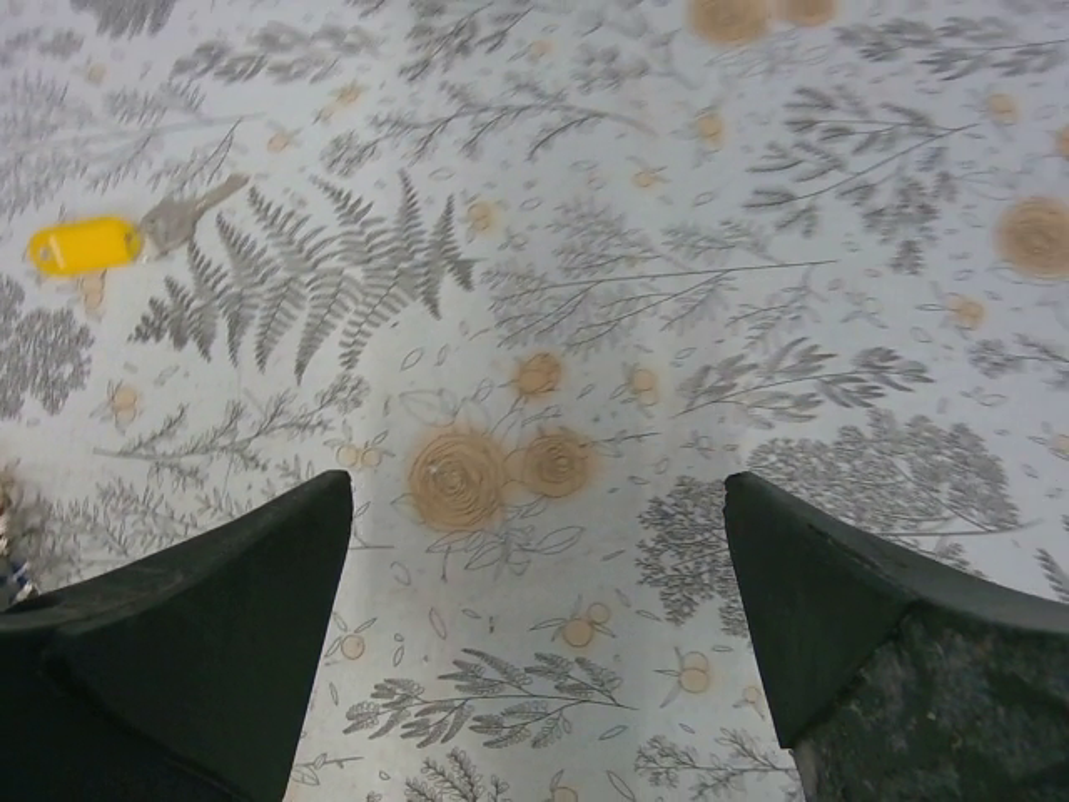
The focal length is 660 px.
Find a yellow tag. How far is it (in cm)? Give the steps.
Pixel: (87, 246)
Endpoints: (28, 256), (140, 237)
Size in pixels = √((140 - 28)² + (256 - 237)²) = 114 px
Physical size ≈ 5.0 cm
Distance = focal length × physical size / size in pixels = 660 × 5.0 / 114 = 28.9 cm
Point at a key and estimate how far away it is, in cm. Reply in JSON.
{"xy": [169, 224], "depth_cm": 30.2}
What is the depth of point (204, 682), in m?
0.086
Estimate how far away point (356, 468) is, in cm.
27.3
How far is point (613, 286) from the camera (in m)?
0.289
